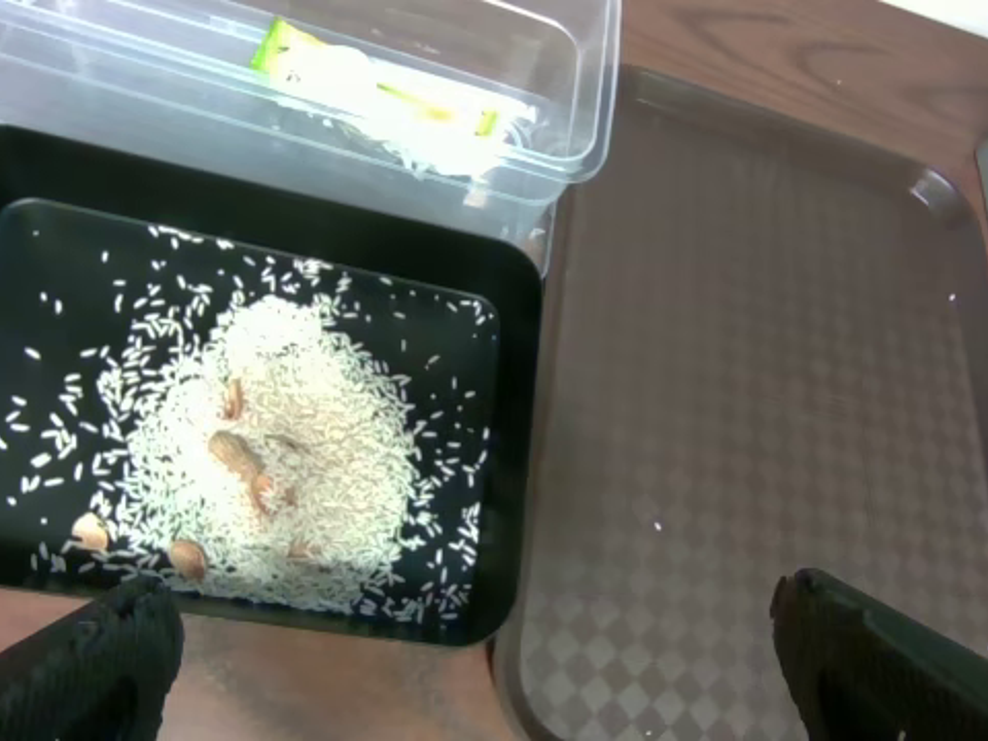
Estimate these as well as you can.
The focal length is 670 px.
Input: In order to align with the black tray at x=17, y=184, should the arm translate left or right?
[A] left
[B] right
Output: [A]
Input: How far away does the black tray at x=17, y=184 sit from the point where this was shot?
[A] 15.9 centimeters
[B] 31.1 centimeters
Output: [B]
